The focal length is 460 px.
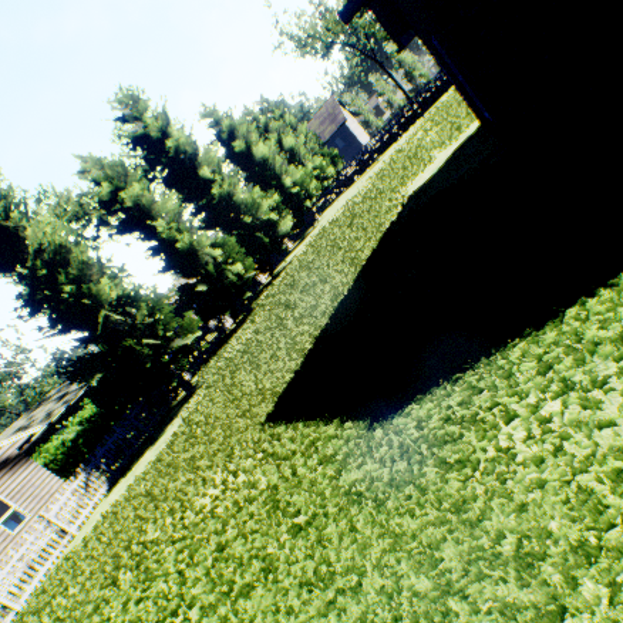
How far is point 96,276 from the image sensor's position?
18.4 m

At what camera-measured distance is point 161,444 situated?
1494cm

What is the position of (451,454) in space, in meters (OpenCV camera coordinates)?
(1.14, 1.16, 3.49)

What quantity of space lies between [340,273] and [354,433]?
333 inches

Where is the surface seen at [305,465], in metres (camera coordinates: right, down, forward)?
(-0.07, 1.88, 5.36)

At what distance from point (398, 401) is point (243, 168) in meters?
37.1

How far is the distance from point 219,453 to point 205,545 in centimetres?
263

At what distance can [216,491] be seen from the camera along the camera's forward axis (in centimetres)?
719

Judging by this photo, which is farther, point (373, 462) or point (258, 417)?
point (258, 417)

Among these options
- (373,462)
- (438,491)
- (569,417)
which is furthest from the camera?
(373,462)

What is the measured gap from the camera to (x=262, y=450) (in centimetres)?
682

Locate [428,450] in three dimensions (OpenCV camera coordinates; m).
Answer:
(1.01, 1.20, 3.73)

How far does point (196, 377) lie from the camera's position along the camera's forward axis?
71.6 feet

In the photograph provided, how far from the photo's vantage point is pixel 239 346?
17.5m

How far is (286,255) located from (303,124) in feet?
98.3

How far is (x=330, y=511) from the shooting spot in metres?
4.19

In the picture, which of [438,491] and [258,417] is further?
[258,417]

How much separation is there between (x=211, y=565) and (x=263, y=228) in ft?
86.9

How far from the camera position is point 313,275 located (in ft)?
56.1

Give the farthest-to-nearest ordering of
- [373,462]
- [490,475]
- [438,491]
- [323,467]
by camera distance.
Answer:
1. [323,467]
2. [373,462]
3. [438,491]
4. [490,475]

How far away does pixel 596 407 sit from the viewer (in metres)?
2.78

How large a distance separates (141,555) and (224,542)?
2.91 meters

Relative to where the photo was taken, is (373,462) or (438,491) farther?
(373,462)
